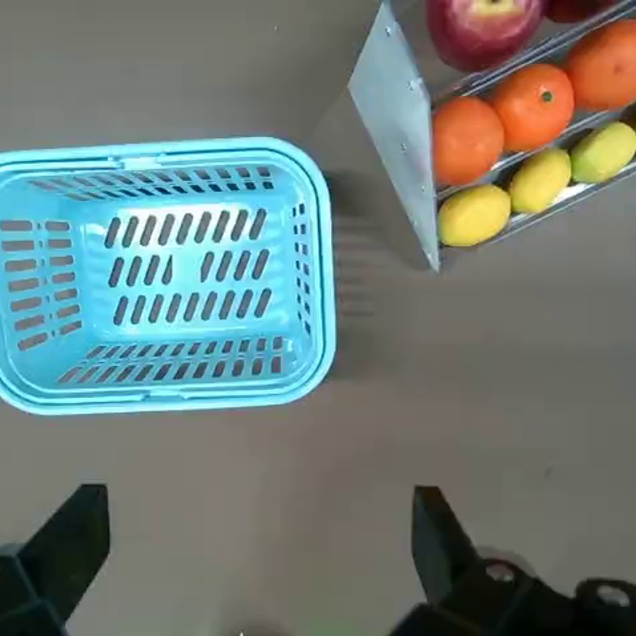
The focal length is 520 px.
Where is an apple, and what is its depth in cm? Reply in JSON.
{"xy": [477, 33], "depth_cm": 34.6}
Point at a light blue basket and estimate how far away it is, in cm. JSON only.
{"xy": [145, 276], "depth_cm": 62.5}
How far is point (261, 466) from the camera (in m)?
0.67
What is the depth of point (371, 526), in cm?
68.1
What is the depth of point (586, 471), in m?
0.67
